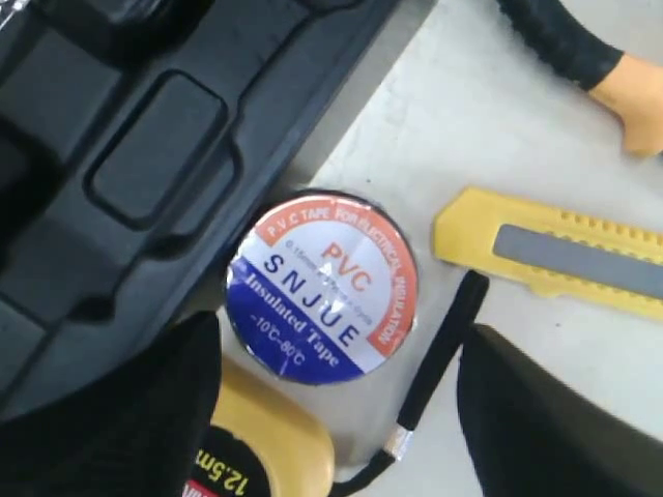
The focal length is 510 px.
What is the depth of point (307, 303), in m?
0.133
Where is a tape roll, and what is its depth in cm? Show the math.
Pixel: (323, 285)
Opposite edges: (254, 358), (391, 222)
Apparent size = sqrt((391 - 254)^2 + (358 - 222)^2) = 193 px
Actual size: about 5.0 cm
Depth = focal length * actual size / apparent size = 510 * 5.0 / 193 = 13.2 cm
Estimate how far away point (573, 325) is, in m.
0.152
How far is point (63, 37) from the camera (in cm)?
14.0
